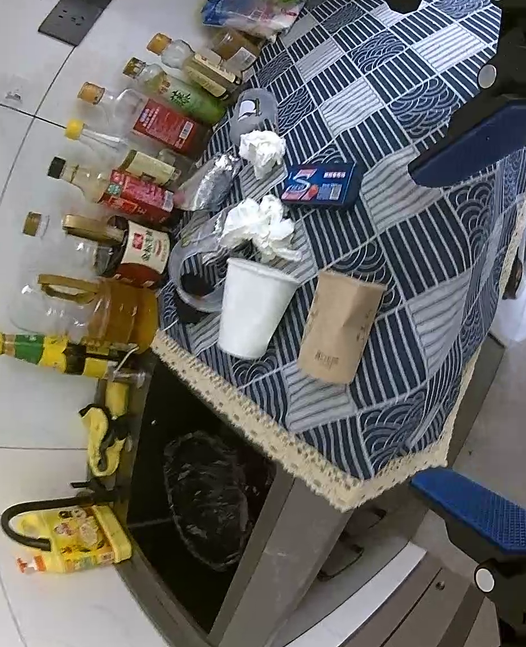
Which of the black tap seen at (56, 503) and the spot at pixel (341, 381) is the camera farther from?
The black tap seen at (56, 503)
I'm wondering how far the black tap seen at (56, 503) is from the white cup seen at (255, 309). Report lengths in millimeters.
564 mm
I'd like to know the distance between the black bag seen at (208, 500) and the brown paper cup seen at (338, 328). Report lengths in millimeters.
526 mm
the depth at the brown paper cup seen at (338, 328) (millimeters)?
273 mm
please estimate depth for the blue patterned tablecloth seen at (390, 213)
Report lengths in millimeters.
306 mm
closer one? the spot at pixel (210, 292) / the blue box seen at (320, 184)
The blue box seen at (320, 184)
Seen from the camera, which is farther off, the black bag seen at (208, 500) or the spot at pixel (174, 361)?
The black bag seen at (208, 500)
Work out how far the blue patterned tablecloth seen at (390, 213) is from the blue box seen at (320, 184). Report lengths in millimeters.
84 mm
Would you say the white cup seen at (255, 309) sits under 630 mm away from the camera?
Yes
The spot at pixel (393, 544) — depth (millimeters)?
870 mm
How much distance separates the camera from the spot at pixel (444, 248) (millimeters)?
266 mm
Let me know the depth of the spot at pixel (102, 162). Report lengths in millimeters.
473 mm
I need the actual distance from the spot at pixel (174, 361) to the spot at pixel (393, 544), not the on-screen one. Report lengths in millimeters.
883 mm
